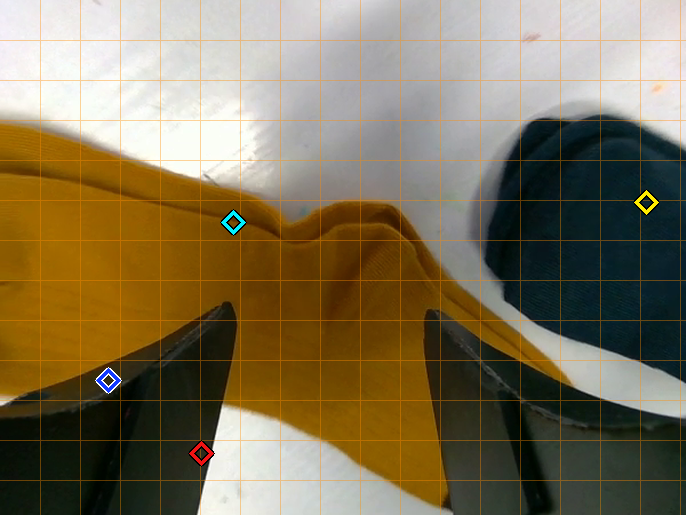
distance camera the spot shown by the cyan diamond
The camera is separated from the spot shown by the cyan diamond by 160 millimetres.
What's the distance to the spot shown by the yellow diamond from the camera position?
Looking through the camera, the spot shown by the yellow diamond is about 164 millimetres away.
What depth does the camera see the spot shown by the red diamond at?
Relative to the camera, the spot shown by the red diamond sits at a depth of 118 millimetres.
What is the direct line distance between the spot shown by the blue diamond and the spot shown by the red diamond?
The vector from the spot shown by the blue diamond to the spot shown by the red diamond has a length of 45 millimetres.
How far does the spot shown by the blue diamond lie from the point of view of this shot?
The range from the camera to the spot shown by the blue diamond is 84 millimetres.
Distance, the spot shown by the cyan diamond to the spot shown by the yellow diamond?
Going straight from the spot shown by the cyan diamond to the spot shown by the yellow diamond covers 152 millimetres.
